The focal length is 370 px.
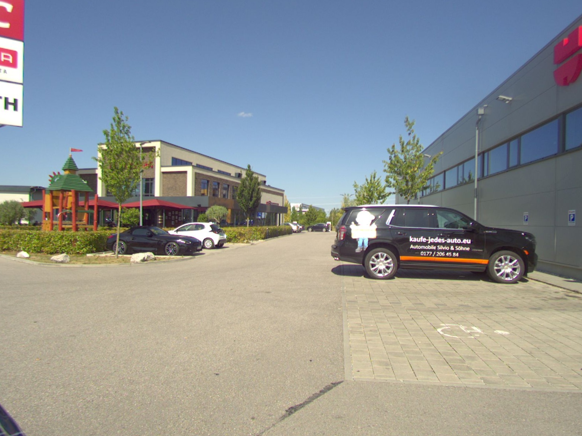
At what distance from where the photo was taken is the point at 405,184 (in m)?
15.3

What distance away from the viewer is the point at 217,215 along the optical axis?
26749 millimetres

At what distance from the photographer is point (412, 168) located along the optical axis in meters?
14.0

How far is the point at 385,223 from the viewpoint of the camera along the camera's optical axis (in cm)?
977

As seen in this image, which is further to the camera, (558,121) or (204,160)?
(204,160)

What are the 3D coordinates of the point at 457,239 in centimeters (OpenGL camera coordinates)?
(416, -51, -943)

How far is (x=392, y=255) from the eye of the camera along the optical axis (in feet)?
31.6

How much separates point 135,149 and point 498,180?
1438 cm

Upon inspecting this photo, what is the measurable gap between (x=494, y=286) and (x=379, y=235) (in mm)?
2844

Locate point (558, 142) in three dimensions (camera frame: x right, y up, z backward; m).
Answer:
(7.58, 2.09, -10.73)

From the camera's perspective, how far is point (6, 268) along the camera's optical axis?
12.2m

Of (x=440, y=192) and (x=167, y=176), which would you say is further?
(x=167, y=176)

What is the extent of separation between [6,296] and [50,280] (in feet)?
7.12

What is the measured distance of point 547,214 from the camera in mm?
11328

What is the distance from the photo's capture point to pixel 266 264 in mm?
13203

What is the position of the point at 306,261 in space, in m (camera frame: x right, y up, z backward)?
(0.58, -1.62, -14.22)

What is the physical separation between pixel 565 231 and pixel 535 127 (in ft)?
12.4

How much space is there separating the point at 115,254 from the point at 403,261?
10772mm

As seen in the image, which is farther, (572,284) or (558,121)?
(558,121)

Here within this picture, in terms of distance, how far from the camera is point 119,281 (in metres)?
9.57

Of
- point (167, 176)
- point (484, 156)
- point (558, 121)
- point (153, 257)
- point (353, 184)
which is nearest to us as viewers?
point (558, 121)

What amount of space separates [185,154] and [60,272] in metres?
31.6

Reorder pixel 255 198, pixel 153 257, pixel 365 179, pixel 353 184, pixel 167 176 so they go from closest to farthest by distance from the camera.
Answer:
pixel 153 257 < pixel 365 179 < pixel 255 198 < pixel 167 176 < pixel 353 184
